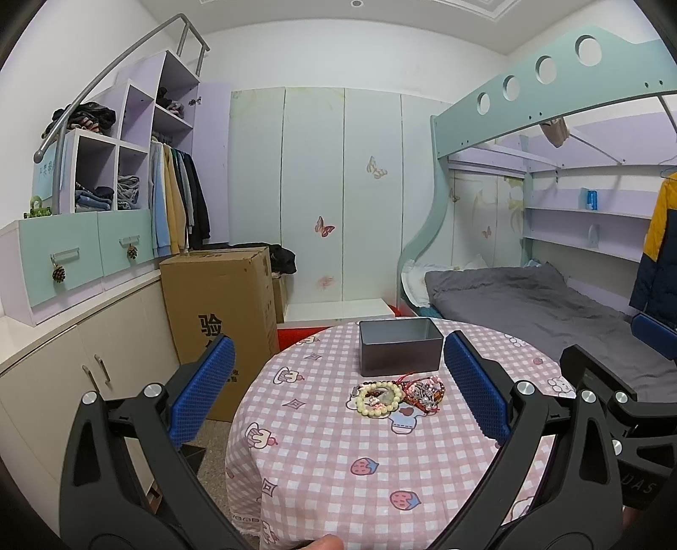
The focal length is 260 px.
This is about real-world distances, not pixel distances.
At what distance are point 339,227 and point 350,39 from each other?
1.446 metres

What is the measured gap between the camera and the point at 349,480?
0.207 m

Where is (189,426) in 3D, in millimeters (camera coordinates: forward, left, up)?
(63, 50, -55)

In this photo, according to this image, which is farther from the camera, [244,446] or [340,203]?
[340,203]

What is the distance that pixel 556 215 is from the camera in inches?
55.47

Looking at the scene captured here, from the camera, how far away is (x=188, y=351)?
0.969 meters

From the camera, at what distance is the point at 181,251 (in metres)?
1.140

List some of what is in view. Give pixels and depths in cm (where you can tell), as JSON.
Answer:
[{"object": "checked tablecloth", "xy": [339, 457], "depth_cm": 24.3}, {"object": "open gray tin", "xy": [400, 352], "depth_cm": 40.6}, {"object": "pale bead bracelet", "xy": [378, 399]}]

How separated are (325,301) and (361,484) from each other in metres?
1.530

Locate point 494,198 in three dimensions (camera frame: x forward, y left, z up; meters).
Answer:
(1.705, -1.169, 0.476)

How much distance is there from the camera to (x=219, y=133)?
1.395 meters

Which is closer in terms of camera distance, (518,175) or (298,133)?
(298,133)

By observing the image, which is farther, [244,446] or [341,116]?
[341,116]

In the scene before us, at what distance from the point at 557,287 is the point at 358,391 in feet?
5.439

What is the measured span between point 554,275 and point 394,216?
1.248m

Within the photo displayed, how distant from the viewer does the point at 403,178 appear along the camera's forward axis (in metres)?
1.632

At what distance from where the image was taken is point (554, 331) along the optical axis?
79.4 cm

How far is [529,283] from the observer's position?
134.0cm
